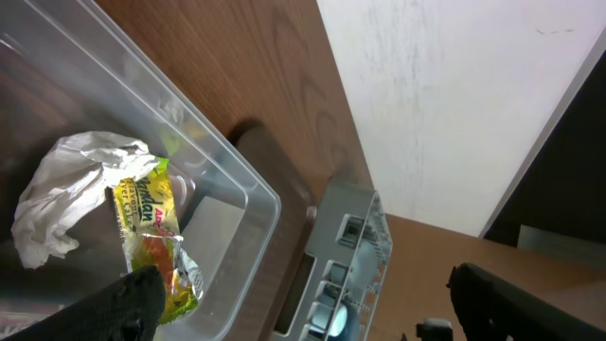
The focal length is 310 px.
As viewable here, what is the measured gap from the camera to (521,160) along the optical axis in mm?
628

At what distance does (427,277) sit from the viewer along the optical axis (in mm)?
1093

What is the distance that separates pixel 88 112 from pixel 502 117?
597 millimetres

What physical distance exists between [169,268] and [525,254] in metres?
1.199

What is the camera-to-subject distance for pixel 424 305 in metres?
1.054

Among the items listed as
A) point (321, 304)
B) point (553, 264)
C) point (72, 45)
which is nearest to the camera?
point (72, 45)

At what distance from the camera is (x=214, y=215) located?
301mm

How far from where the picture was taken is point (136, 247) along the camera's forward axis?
0.704 feet

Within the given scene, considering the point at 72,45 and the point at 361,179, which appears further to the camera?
the point at 361,179

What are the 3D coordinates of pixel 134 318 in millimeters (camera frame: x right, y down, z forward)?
(-45, 39, 81)

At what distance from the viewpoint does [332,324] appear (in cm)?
55.1

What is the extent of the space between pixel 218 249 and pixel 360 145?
1.919 feet

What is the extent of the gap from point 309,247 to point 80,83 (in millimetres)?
478

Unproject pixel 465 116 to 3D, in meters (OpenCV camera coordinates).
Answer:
(0.298, -0.101, 0.571)

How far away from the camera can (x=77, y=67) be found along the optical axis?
0.202 m

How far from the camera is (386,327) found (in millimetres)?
1058

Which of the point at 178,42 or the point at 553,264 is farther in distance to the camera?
the point at 553,264

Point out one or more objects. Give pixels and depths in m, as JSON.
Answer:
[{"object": "wrapper", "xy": [151, 236], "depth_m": 0.207}, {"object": "paper ball", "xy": [65, 189], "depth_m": 0.180}]
